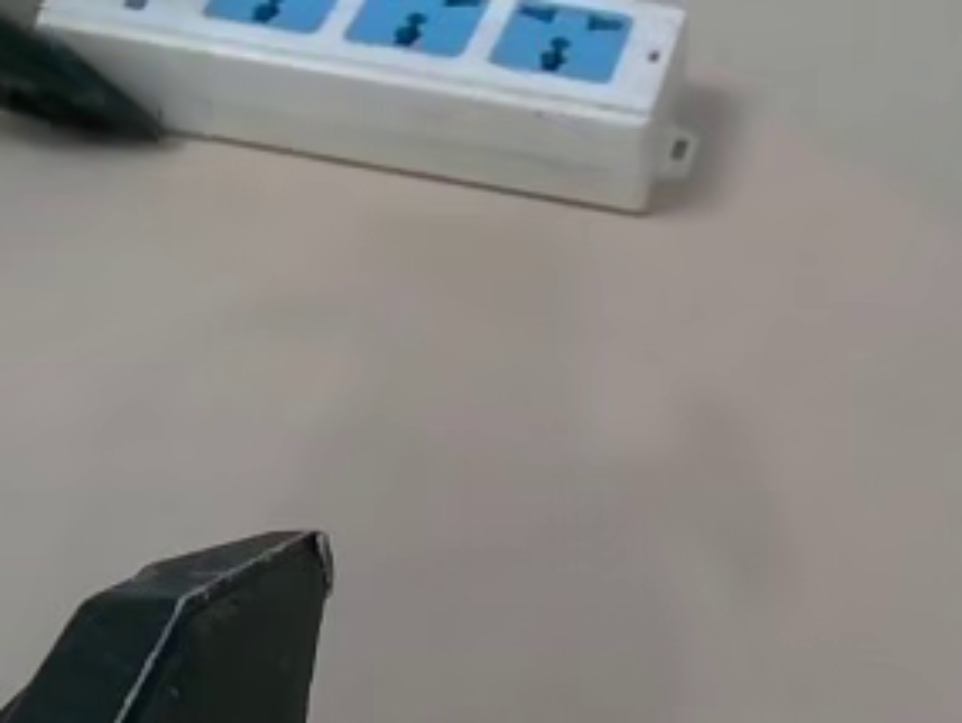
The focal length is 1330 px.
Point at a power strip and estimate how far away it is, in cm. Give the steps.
Position in the image: (385, 65)
Edge pixels: (44, 4), (670, 112)
Apparent span = sqrt((670 - 44)^2 + (112 - 4)^2) = 635 px
Real span ≈ 17.5 cm
Depth = focal length * real span / apparent span = 1330 * 17.5 / 635 = 36.7 cm
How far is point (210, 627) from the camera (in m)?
0.077
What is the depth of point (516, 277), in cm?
35.1
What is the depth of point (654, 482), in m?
0.311
